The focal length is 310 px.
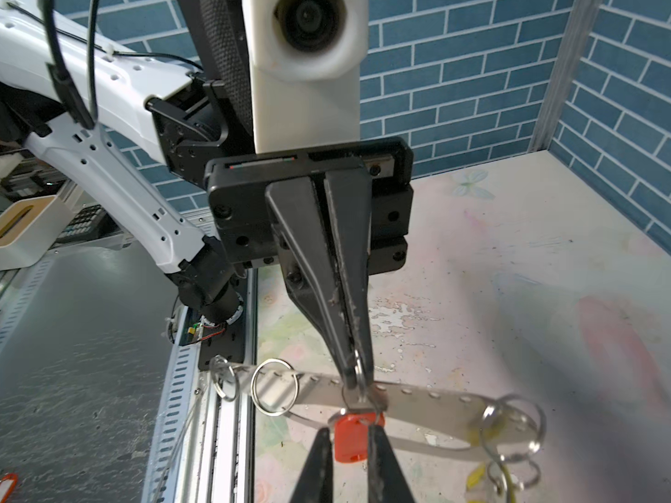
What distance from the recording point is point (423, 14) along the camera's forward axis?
1.887 feet

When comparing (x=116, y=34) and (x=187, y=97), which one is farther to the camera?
(x=116, y=34)

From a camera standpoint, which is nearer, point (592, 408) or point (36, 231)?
point (592, 408)

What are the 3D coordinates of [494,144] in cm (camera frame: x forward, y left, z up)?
(77.6, -40.2, 25.1)

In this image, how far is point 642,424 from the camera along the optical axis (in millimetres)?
355

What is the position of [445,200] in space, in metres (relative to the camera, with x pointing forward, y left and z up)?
(0.672, -0.242, 0.101)

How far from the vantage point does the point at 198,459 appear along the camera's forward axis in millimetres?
408

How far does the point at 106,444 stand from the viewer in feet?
1.44

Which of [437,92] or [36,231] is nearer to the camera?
[437,92]

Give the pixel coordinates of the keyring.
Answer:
[359,436]

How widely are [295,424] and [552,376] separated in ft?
1.17

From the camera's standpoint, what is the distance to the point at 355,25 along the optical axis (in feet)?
0.26

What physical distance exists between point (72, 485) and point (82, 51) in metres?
0.48

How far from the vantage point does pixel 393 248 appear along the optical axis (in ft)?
0.50

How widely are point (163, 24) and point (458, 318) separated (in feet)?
2.15

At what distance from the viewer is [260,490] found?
0.38 metres

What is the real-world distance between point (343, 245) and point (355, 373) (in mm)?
39

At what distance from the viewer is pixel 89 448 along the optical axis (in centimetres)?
43.7
